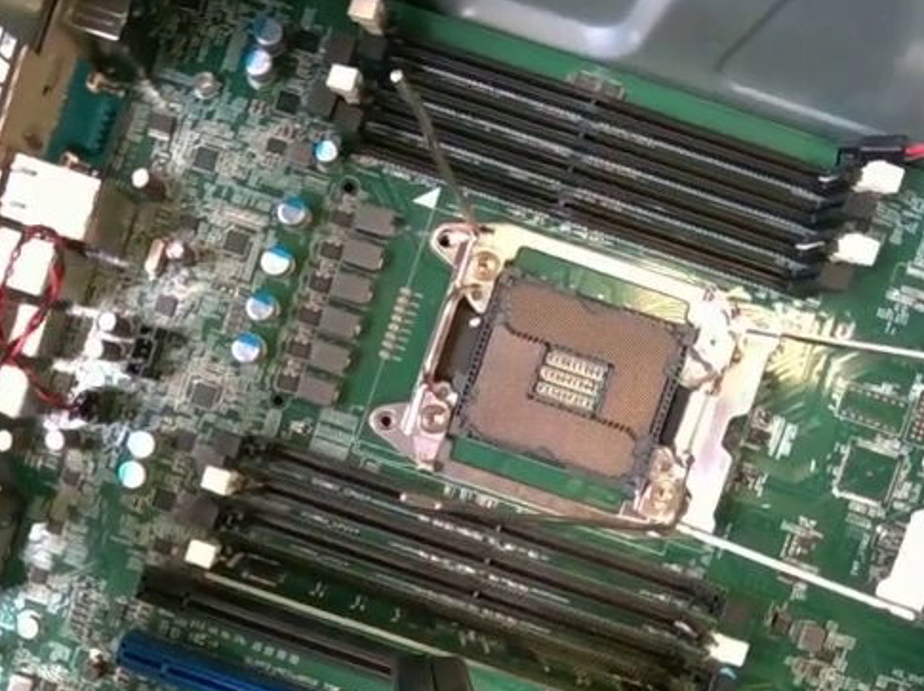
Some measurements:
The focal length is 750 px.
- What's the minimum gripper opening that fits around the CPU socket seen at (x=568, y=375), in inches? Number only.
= 3.4
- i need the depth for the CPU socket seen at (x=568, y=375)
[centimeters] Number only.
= 22.0
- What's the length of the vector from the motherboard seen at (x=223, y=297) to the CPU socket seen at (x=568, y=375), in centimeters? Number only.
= 10.4
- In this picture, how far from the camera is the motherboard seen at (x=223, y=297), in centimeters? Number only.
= 22.3
